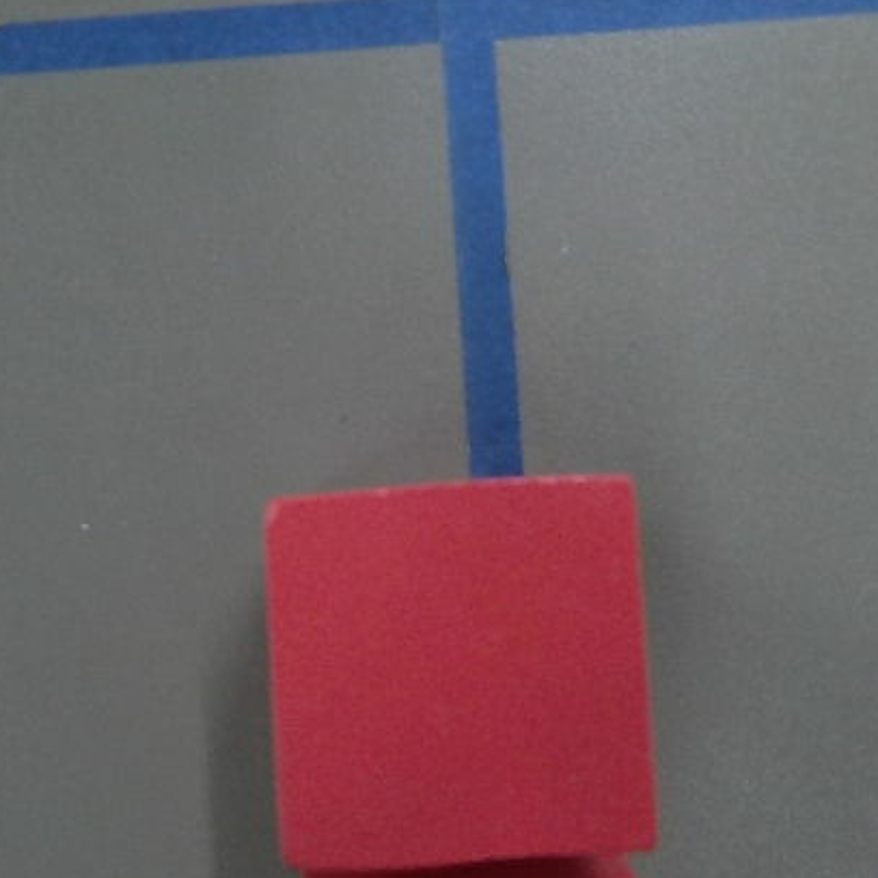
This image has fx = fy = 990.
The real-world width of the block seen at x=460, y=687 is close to 0.050 m.
